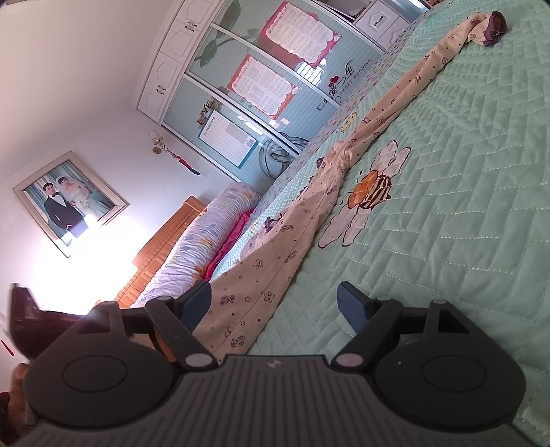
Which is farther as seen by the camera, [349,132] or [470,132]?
[349,132]

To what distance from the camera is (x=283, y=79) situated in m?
2.084

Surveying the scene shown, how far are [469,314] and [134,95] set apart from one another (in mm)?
3461

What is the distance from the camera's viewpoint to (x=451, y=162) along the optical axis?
0.145 meters

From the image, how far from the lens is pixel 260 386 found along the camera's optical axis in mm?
48

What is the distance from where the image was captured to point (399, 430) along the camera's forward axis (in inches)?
1.28

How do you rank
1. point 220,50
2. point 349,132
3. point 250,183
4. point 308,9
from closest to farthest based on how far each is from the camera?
point 349,132 → point 308,9 → point 220,50 → point 250,183

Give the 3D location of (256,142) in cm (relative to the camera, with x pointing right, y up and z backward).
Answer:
(-20.6, 85.2, -254.3)

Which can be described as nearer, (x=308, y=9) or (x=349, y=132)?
(x=349, y=132)

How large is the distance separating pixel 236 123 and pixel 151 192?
1.096 m

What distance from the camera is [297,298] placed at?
240mm

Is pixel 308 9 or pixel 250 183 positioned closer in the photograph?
pixel 308 9

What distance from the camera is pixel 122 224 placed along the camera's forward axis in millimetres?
1827

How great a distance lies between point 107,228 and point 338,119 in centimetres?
183.5

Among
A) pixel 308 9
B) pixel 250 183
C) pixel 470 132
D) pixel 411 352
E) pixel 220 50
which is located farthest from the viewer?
pixel 250 183

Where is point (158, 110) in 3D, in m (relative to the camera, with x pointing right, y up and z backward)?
(-1.404, 1.362, -2.583)

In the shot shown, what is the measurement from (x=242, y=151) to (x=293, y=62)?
42.47 inches

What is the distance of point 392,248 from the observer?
0.511 feet

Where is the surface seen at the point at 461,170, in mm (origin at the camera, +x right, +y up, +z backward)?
(118, 35, -131)

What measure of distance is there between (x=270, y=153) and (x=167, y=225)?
51.14 inches

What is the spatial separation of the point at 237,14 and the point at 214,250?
6.992ft

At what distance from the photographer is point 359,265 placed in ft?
0.587

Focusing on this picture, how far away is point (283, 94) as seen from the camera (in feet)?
7.129
